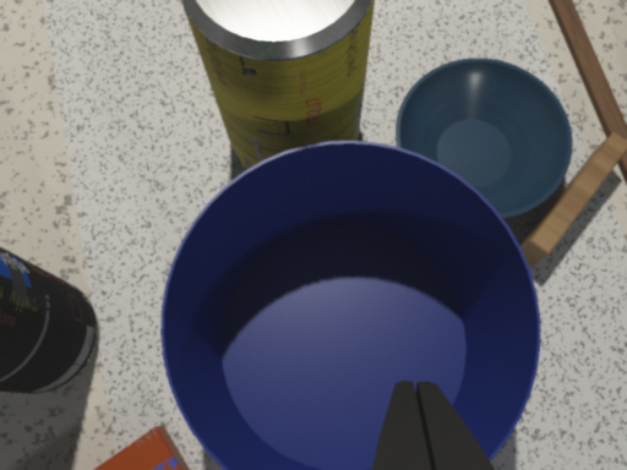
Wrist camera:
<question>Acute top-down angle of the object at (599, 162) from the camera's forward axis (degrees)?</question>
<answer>43 degrees</answer>
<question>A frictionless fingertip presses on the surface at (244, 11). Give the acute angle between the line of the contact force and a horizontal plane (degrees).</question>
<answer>90 degrees</answer>
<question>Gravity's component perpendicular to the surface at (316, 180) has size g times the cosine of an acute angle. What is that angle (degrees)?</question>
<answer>85 degrees</answer>
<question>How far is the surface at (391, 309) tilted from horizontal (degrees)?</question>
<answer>0 degrees</answer>
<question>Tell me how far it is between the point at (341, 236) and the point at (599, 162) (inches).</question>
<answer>4.9 inches</answer>
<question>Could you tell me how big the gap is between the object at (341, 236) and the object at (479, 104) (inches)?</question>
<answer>0.6 inches</answer>
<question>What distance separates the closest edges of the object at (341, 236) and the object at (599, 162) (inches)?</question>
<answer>1.4 inches</answer>
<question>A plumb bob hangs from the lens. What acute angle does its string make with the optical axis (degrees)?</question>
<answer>17 degrees</answer>
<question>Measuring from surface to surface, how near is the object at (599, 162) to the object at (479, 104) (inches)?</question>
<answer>0.2 inches</answer>
